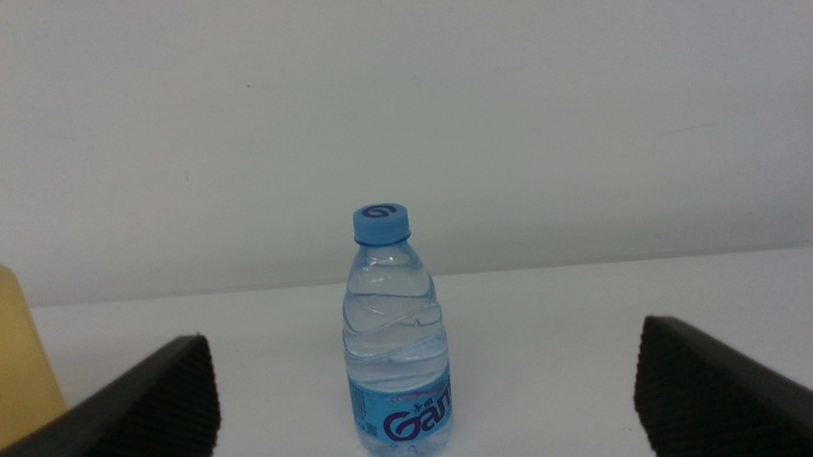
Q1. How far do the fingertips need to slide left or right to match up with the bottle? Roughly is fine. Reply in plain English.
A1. Roughly 0.01 m left.

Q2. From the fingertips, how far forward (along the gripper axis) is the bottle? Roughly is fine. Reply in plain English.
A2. 0.18 m along the approach axis.

